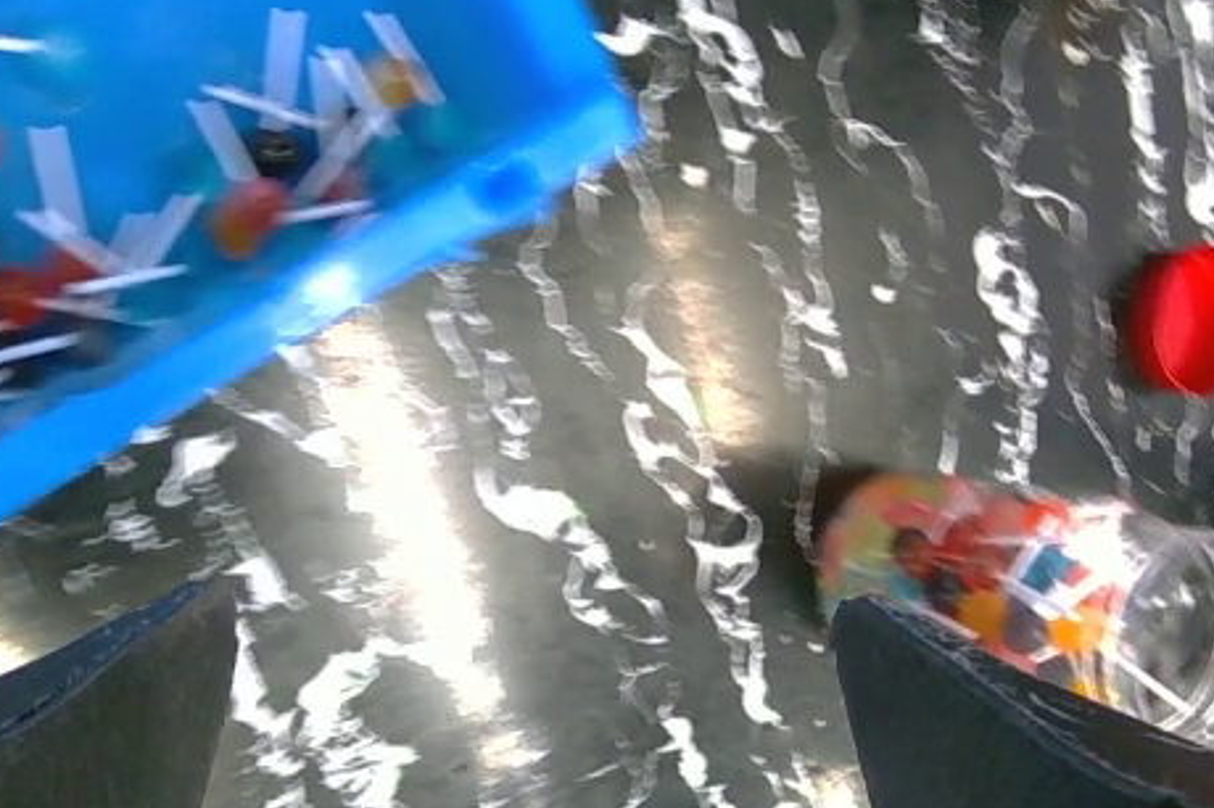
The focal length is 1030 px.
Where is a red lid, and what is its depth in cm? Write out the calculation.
Location: (1194, 294)
Edges: (1191, 246), (1191, 392)
Size in the image = 392 − 246 = 146 px
Actual size ≈ 6.4 cm
Distance = focal length × actual size ÷ size in the image = 1030 × 6.4 ÷ 146 = 45.2 cm
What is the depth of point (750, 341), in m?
0.36
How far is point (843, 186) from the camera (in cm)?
36.6
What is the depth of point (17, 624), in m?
0.27
